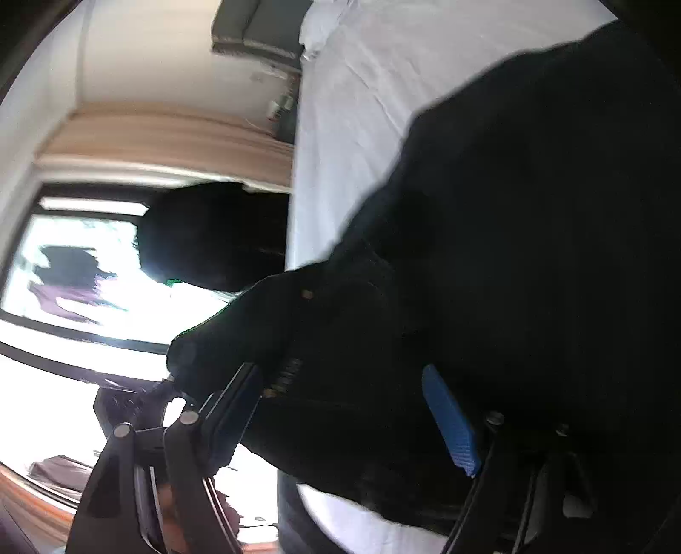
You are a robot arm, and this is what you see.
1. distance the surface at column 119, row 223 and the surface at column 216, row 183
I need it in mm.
As the crow flies, the surface at column 119, row 223 to the surface at column 216, row 183 is 719 mm.
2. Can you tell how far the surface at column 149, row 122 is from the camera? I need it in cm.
The estimated depth of the surface at column 149, row 122 from the camera is 108.2 cm.
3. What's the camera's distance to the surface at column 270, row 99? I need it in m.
From the viewpoint of this photo, the surface at column 270, row 99 is 1.412 m away.
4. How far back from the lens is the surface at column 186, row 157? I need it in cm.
From the viewpoint of this photo, the surface at column 186, row 157 is 116.9 cm away.
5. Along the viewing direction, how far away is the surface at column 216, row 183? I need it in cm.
The depth of the surface at column 216, row 183 is 103.4 cm.
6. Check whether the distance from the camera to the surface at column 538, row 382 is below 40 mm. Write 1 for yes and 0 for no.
0
